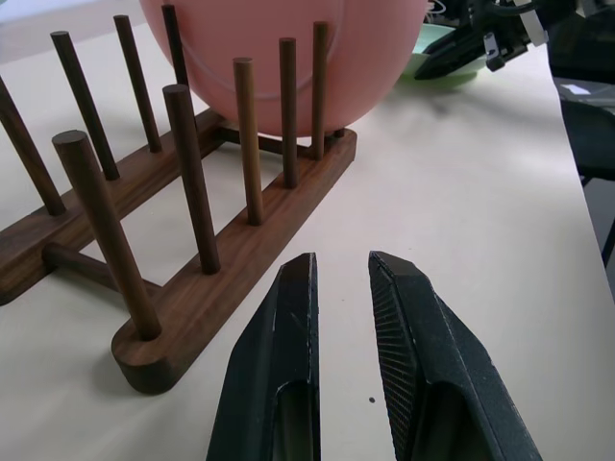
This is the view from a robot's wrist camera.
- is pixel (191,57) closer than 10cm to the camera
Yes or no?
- no
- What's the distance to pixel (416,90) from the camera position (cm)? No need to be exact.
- 40cm
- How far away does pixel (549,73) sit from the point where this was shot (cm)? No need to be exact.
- 46cm
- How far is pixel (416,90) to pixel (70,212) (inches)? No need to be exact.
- 13in
